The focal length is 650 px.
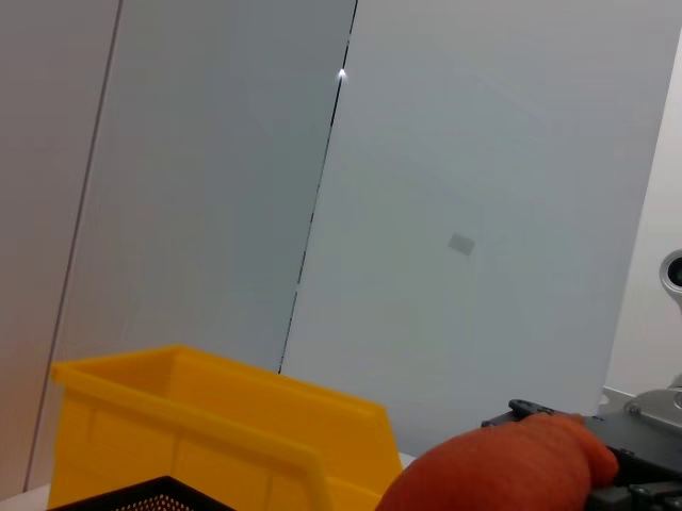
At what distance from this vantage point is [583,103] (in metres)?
0.813

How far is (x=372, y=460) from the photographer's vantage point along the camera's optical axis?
47.4cm

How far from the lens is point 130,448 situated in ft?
1.293

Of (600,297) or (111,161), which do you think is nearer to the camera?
(111,161)

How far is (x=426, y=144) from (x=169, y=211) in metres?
0.391

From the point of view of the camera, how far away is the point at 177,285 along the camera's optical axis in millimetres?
615

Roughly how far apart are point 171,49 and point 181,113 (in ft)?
0.178

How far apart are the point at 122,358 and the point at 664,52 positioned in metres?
0.721

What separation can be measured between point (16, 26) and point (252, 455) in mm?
300

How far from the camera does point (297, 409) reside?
0.492 meters

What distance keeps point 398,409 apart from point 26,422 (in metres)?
0.489

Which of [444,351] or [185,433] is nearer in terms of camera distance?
[185,433]

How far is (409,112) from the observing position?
0.851 metres

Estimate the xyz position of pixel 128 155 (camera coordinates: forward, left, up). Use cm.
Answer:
(52.0, 16.4, 8.2)

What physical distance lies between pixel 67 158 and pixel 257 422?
0.239m

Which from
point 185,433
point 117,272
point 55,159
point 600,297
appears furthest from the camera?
point 600,297

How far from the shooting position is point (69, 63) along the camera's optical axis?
0.451 m

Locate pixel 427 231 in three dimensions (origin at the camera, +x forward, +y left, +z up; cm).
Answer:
(84.6, -12.3, 3.5)

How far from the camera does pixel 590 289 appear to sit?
810mm

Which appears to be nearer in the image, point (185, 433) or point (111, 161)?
point (185, 433)

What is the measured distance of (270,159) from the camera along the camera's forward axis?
0.731 metres

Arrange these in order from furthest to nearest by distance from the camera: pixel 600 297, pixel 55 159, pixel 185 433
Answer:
1. pixel 600 297
2. pixel 55 159
3. pixel 185 433

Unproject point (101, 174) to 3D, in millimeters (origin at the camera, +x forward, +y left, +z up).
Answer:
(498, 177, 65)
